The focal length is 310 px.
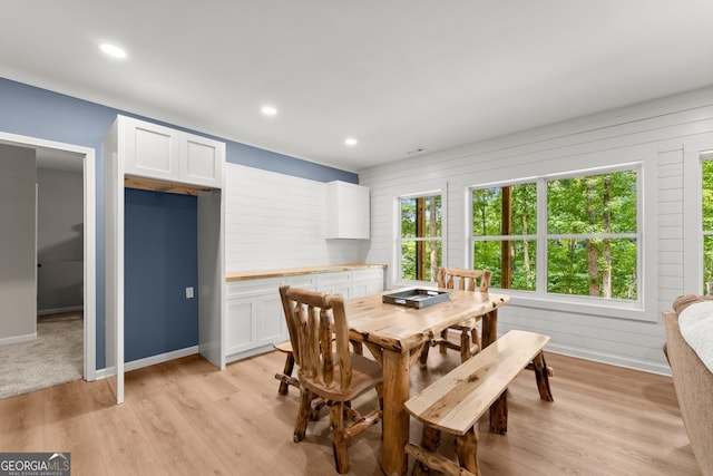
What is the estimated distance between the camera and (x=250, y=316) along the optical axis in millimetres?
3289

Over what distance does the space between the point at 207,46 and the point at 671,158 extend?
4.00 meters

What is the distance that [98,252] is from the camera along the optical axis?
9.02 ft

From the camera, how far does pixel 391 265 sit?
16.4ft

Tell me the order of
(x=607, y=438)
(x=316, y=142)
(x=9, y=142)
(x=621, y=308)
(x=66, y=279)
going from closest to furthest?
(x=607, y=438) → (x=9, y=142) → (x=621, y=308) → (x=316, y=142) → (x=66, y=279)

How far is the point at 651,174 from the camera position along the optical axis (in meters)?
2.92

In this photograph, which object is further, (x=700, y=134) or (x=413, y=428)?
(x=700, y=134)

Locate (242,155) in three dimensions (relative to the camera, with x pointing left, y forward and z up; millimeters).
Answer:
(1428, 3859, 1031)

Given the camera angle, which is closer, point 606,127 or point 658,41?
point 658,41

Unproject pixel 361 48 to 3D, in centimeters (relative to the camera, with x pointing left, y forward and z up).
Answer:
(-3, 214, 132)

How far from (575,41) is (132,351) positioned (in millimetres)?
4454

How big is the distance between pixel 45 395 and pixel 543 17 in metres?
4.47

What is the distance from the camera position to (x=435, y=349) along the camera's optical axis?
358cm

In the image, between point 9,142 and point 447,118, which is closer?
point 9,142

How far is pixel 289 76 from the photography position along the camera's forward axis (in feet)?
8.19

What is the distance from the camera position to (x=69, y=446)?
1.86 metres

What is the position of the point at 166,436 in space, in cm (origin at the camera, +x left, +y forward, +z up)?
(121, 197, -126)

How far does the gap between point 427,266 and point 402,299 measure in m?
2.71

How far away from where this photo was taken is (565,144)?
3.39 m

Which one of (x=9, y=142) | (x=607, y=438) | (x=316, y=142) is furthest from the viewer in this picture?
(x=316, y=142)

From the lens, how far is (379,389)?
195cm

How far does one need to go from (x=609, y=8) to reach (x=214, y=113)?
321 cm

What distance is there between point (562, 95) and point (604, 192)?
1304mm
